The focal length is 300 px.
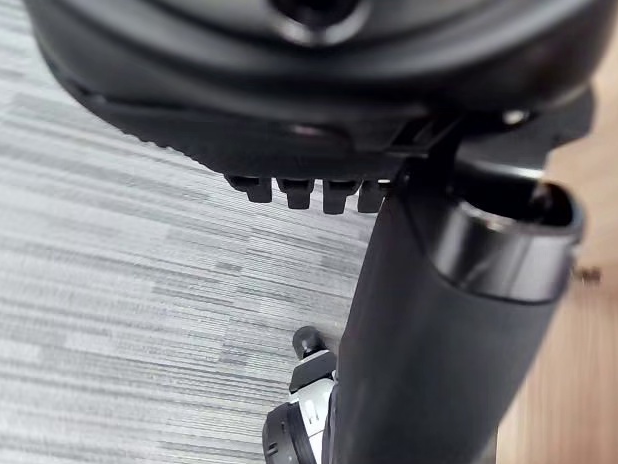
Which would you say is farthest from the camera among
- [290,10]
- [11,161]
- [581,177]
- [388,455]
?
[11,161]

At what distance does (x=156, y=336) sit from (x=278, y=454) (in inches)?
14.07

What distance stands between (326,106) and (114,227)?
645 millimetres

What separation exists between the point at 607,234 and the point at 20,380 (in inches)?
37.18

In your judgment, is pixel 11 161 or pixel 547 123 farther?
pixel 11 161

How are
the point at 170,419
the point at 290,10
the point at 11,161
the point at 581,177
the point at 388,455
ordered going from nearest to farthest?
1. the point at 290,10
2. the point at 388,455
3. the point at 581,177
4. the point at 170,419
5. the point at 11,161

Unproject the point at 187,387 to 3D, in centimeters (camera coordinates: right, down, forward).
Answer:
(-21.7, 27.9, 52.8)

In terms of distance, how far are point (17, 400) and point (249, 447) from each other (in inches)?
15.28

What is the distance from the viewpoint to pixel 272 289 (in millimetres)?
596

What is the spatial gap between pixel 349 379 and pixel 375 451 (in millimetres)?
15

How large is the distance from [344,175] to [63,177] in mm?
699

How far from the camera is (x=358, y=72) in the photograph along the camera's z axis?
4.1 centimetres

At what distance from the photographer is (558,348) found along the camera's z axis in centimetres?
59.1

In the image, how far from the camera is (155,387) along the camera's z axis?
0.52 metres

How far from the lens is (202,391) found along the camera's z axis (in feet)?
1.74

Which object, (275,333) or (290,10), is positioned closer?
(290,10)

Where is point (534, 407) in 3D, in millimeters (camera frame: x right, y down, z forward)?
(454, 353, 555)

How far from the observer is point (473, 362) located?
4.4cm

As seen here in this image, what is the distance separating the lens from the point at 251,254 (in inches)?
23.88

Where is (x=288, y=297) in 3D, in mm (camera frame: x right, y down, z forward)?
(-41, 133, 598)

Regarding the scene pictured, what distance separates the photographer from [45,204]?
566 mm

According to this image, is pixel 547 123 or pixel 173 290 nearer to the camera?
pixel 547 123

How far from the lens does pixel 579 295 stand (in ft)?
2.05
